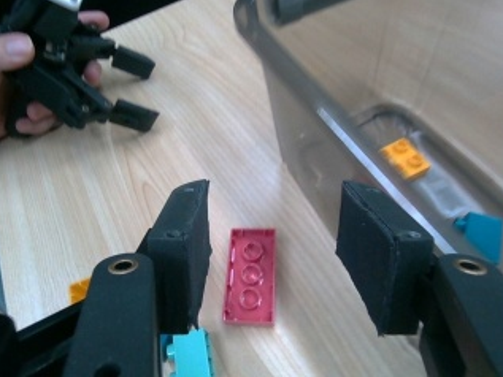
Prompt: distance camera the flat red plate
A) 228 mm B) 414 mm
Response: A

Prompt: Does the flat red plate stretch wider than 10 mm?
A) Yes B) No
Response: A

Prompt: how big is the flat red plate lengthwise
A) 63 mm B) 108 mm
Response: A

